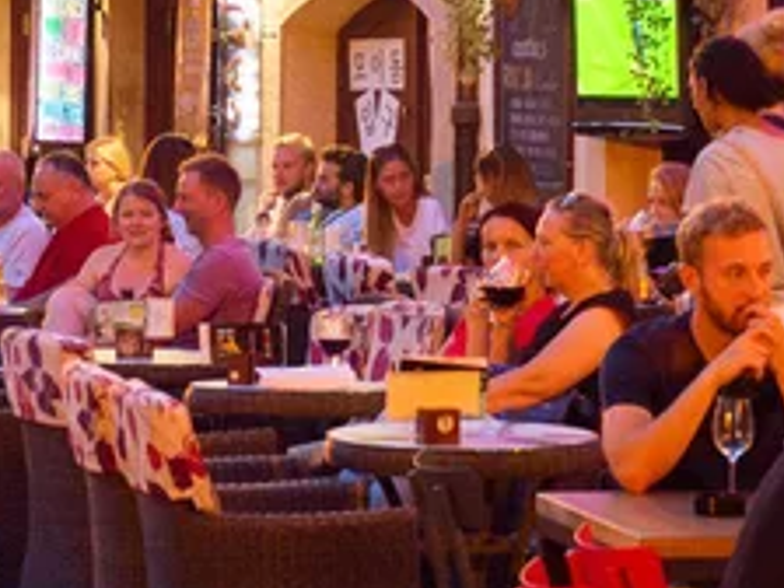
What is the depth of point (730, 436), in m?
7.64
